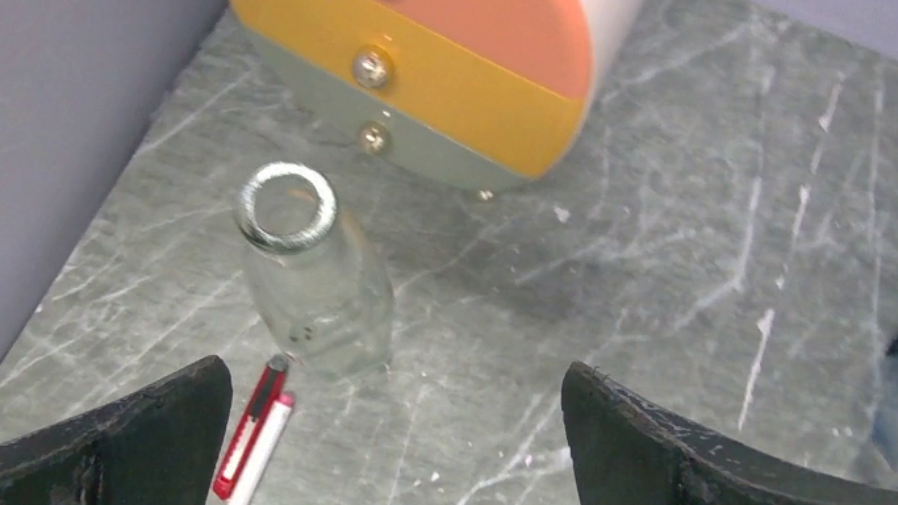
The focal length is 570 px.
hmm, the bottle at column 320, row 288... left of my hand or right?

Left.

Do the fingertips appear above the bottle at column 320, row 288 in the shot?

No.

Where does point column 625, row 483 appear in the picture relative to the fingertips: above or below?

Below.

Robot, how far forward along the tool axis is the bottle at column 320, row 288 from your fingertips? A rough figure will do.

5 centimeters.

